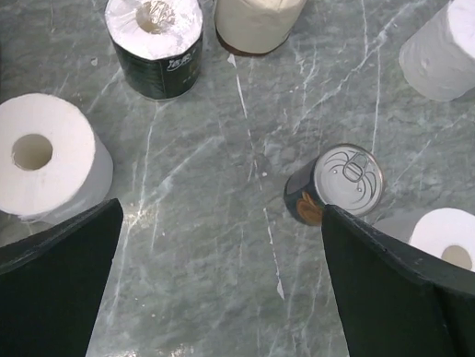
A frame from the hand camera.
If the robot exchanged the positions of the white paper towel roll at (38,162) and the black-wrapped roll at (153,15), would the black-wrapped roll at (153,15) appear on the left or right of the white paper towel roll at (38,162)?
left
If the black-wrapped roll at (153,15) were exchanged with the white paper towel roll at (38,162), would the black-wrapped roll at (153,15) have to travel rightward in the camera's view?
no
